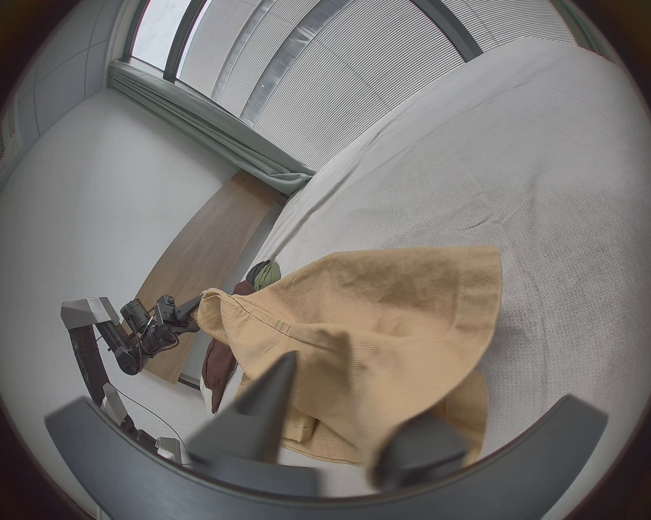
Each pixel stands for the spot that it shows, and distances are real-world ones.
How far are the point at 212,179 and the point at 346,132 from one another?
1025 mm

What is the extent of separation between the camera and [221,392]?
1.223 ft

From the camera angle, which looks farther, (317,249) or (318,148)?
(318,148)

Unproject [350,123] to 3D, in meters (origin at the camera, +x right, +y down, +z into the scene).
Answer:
(0.155, -0.850, 0.916)

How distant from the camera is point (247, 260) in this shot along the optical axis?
109.7cm

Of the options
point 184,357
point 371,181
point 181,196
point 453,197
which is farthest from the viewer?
point 181,196

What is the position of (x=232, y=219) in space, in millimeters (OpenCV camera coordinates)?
(-632, -277, 1082)

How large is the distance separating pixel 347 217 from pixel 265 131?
3.821 feet

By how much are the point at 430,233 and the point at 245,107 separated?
1.448 meters

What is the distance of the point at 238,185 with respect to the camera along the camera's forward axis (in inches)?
46.67

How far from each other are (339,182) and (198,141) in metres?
1.418

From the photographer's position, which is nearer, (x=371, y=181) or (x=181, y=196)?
(x=371, y=181)

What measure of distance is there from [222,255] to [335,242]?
0.898 m

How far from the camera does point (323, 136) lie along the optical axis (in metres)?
1.015

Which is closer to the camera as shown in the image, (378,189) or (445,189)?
(445,189)

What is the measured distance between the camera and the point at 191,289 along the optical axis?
2.643 ft

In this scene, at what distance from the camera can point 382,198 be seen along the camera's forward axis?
303 millimetres

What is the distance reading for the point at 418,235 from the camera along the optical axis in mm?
192

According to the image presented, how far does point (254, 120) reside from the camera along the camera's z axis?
3.229ft

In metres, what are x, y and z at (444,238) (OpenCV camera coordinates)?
(0.123, -0.022, 0.161)

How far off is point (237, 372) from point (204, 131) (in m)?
1.509

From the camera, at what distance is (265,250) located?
88.5cm

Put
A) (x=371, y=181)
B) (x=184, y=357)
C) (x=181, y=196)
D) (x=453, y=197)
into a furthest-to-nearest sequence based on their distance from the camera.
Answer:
(x=181, y=196) > (x=184, y=357) > (x=371, y=181) > (x=453, y=197)
